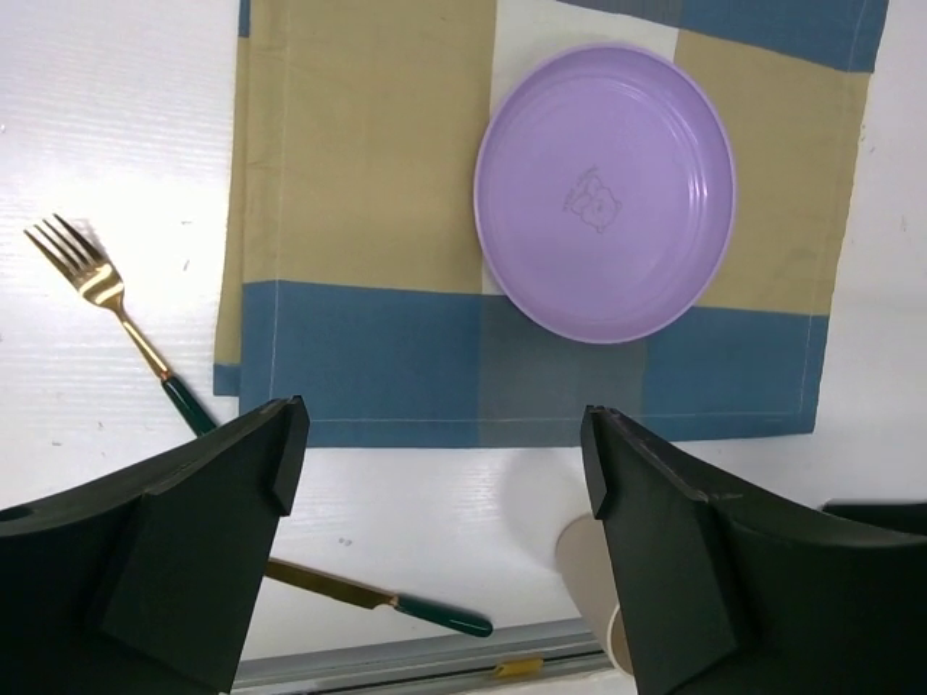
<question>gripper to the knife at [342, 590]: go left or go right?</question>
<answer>Left.</answer>
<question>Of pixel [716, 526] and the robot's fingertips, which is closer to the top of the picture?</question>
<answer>The robot's fingertips.</answer>
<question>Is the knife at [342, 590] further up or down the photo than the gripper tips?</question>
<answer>Down.</answer>
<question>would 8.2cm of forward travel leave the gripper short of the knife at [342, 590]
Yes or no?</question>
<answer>No.</answer>
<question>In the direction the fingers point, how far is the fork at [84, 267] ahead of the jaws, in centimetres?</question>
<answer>Roughly 16.3cm.</answer>
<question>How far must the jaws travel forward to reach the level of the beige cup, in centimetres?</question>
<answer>Roughly 5.7cm.</answer>
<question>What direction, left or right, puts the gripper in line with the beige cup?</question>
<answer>Right.</answer>
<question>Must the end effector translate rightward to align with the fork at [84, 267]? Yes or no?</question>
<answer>No.</answer>
